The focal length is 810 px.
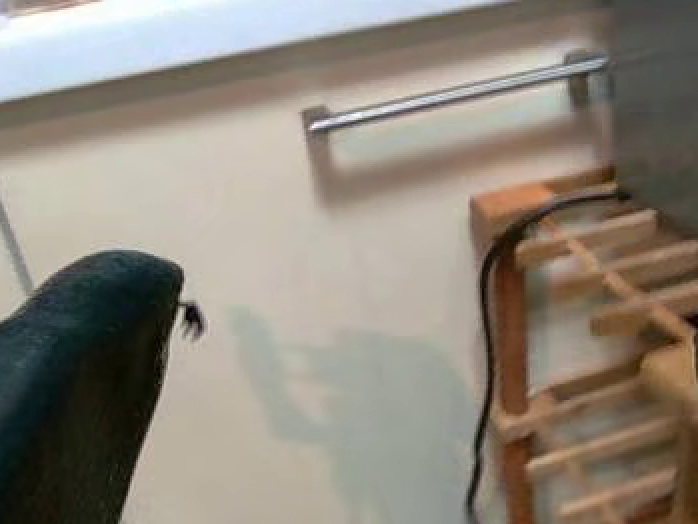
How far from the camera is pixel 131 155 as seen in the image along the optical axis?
475 mm

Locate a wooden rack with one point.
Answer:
(679, 375)

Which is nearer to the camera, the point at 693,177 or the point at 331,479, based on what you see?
the point at 693,177

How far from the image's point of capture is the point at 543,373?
60.3 cm

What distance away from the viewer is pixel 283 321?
21.64 inches

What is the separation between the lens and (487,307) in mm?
561

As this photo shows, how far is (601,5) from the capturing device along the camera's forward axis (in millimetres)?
494

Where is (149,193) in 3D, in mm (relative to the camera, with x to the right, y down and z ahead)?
(-120, -42, 488)

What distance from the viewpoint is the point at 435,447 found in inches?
24.94

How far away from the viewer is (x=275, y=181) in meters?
0.503

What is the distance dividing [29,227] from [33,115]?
0.225 feet

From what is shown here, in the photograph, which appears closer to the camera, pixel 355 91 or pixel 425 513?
pixel 355 91

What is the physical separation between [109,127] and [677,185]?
12.75 inches

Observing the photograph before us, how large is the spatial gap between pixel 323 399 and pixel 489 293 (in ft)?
0.463

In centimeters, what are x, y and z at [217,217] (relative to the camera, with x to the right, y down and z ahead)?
(-8.2, -2.8, 50.5)

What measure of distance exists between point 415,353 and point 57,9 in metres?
0.324

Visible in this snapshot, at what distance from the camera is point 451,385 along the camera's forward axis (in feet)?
1.991

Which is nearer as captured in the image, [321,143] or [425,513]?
[321,143]

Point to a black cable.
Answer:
(491, 363)
